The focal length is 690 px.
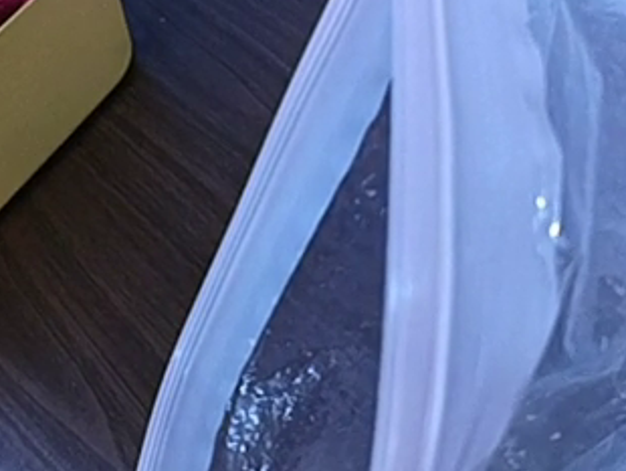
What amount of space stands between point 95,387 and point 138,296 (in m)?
0.056

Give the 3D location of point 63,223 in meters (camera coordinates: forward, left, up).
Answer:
(0.398, 0.151, 0.007)

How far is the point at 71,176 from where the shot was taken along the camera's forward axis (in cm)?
41.4

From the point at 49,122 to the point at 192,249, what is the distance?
0.120 meters

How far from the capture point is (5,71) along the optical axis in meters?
0.336

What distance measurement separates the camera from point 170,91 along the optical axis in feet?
1.429

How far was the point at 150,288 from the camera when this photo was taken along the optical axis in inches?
14.60

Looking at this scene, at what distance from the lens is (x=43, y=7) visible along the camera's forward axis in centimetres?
33.4

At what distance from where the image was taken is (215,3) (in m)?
0.471

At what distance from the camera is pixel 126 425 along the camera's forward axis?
13.24 inches

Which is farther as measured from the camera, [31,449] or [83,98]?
[83,98]

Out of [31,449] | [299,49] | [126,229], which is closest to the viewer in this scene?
[31,449]

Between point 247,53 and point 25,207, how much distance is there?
17.6 centimetres

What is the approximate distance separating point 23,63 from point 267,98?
0.152 metres

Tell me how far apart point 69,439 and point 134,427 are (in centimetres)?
3.7

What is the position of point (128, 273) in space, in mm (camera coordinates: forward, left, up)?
(377, 104, -22)

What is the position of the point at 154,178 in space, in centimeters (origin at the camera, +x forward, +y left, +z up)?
(40.5, 9.6, 3.4)

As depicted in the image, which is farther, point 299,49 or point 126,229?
point 299,49

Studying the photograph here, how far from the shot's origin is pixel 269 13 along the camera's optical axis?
460mm

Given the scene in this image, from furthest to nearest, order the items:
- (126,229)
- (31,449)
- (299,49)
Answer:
(299,49), (126,229), (31,449)

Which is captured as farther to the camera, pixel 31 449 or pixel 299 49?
pixel 299 49

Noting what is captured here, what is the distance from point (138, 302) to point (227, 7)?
22.6 cm

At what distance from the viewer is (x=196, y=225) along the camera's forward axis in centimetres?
38.6
